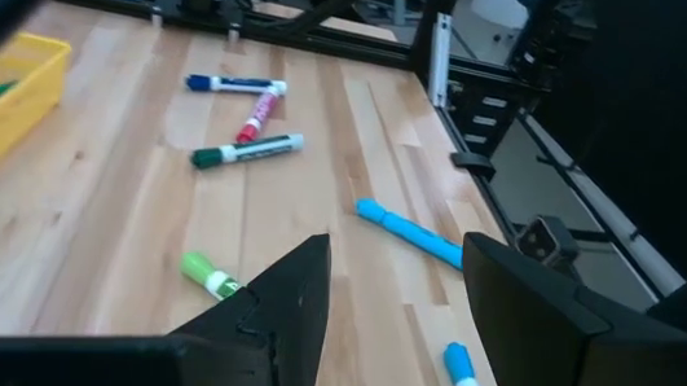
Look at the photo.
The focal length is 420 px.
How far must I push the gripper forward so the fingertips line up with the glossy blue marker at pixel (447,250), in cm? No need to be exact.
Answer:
~25 centimeters.
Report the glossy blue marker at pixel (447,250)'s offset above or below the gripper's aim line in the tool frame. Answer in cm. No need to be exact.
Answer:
Down: 14 centimeters.
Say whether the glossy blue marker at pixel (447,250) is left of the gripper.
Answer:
No.
